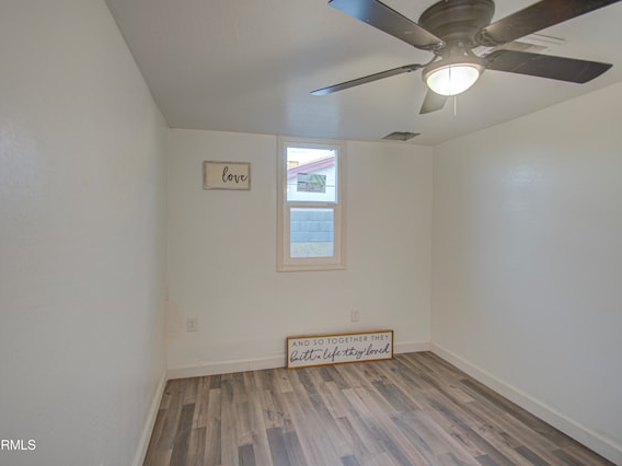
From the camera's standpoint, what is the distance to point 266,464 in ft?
5.88

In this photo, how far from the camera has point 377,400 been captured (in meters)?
2.46

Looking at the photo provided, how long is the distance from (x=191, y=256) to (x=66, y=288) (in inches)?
76.6

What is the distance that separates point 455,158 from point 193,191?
2.54 meters

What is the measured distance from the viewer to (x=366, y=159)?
10.6 feet

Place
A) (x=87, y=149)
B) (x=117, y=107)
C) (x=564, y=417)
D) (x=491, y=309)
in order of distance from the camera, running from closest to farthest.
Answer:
(x=87, y=149) → (x=117, y=107) → (x=564, y=417) → (x=491, y=309)

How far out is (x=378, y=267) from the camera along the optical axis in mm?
3295

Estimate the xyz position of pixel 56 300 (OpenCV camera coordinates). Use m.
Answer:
(-0.70, 0.18, 0.84)

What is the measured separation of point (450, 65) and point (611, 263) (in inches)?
64.9

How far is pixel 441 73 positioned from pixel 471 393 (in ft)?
8.27

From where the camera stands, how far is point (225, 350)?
9.49 feet

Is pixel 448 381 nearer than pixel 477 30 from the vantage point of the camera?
No

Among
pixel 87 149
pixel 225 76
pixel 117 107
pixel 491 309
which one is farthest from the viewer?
pixel 491 309

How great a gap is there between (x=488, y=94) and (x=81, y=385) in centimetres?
255

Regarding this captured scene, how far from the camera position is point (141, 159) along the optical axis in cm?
179

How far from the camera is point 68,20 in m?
0.88

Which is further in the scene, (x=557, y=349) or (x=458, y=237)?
(x=458, y=237)

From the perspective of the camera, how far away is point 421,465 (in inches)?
70.6

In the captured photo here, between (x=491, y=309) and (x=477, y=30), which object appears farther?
(x=491, y=309)

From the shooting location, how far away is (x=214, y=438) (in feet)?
6.59

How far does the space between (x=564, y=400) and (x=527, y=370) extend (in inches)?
10.9

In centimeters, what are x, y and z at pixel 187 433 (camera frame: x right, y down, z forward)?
(-82, 134, 205)

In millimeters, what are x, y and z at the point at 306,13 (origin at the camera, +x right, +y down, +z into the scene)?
(-20, -878, 1232)
